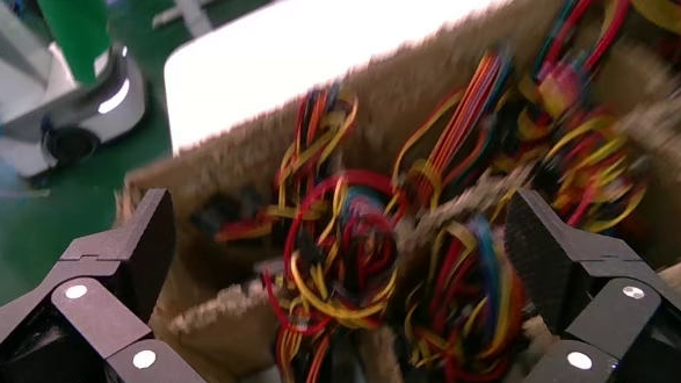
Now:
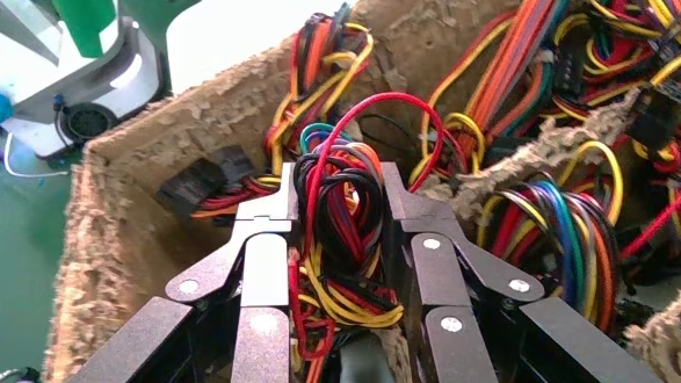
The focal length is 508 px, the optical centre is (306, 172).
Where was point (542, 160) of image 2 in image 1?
[476, 205]
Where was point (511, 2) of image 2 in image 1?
[461, 82]
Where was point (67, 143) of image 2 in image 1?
[51, 164]
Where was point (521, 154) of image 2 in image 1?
[462, 200]
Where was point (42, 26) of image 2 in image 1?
[33, 49]
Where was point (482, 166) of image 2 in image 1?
[437, 206]
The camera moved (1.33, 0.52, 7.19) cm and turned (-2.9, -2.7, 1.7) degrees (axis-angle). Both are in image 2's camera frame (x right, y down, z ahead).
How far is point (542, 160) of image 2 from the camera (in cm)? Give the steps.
Same point in image 1: (476, 205)
Lens distortion: small
With the camera's turn undone = (476, 205) rotated by (2.9, 2.7, -1.7) degrees = (503, 174)
Disparity in x = 503 - 542 = -39 px
Pixels from centre = 503 - 306 = 197 px
Depth = (focal length * move right - pixels from centre * move ahead) / disparity = (508 * 1.33 - 197 * 7.19) / (-39) = (675.64 - 1416.43) / (-39) = -740.79 / (-39) = 19.0 cm
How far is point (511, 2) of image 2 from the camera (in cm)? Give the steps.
Same point in image 1: (461, 82)
Lens distortion: small
With the camera's turn undone = (461, 82) rotated by (2.9, 2.7, -1.7) degrees = (486, 49)
Disparity in y = 49 - 2 = 47 px
Pixels from centre = 49 - 172 = -123 px
Depth = (focal length * move down - pixels from centre * move ahead) / disparity = (508 * 0.52 - (-123) * 7.19) / 47 = (264.16 - (-884.37)) / 47 = 1148.53 / 47 = 24.4 cm
